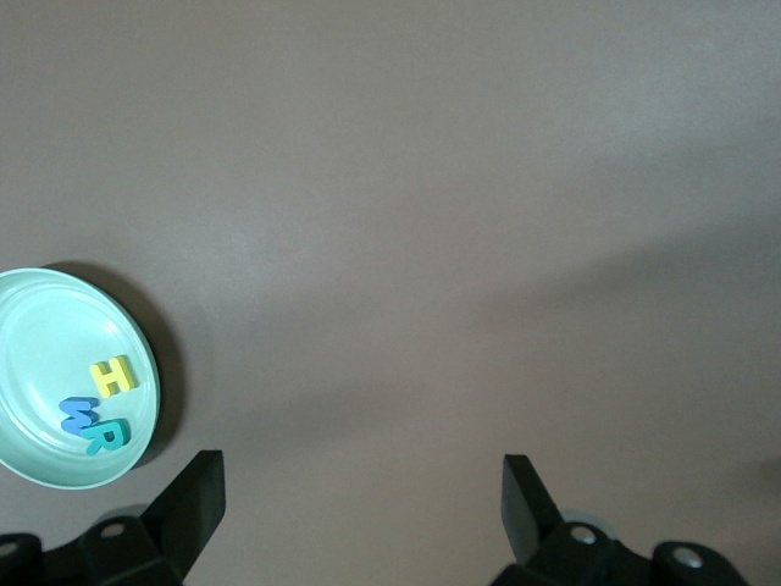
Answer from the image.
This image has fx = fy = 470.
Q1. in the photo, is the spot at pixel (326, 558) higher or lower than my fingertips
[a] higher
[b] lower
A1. [b]

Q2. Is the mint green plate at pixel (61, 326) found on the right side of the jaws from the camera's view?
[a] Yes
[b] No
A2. [b]

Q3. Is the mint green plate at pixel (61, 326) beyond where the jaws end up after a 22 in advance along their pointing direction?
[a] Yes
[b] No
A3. [b]

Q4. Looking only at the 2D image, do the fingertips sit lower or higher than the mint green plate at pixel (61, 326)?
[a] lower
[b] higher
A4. [a]

